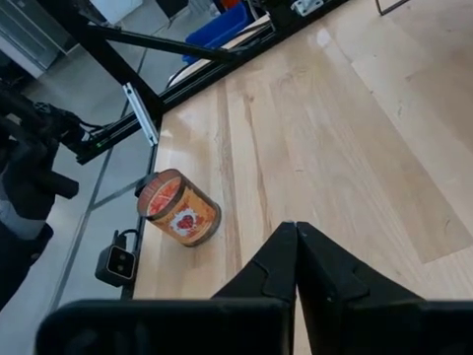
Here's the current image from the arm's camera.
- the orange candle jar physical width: 0.070 m
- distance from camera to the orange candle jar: 0.402 m
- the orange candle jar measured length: 0.114 m
